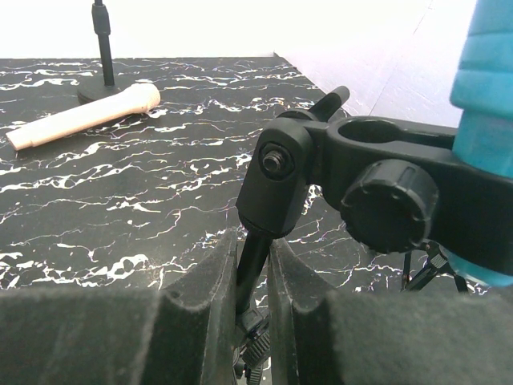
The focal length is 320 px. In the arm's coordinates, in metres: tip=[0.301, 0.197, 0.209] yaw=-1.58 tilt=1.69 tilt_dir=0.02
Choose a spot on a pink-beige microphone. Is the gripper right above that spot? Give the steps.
Pink-beige microphone: at (81, 116)
Going straight down, the gripper lands at: (253, 237)
Error right in the picture ≈ -0.237 m
Error up in the picture ≈ 0.332 m
Picture right, in the arm's axes = (cos(yaw), sin(yaw)) = (cos(-1.58), sin(-1.58)) = (-0.009, -1.000)
Picture up, in the arm's axes = (-sin(yaw), cos(yaw)) = (1.000, -0.009)
Move = error right * picture right + error up * picture up = -0.237 * (-0.009, -1.000) + 0.332 * (1.000, -0.009) = (0.334, 0.234) m
Target = tip + move = (0.301, 0.197) + (0.334, 0.234) = (0.635, 0.431) m
Distance to move = sqrt(0.334^2 + 0.234^2) = 0.408 m
Lined up (within 0.02 m)? 0.408 >= 0.02, so no
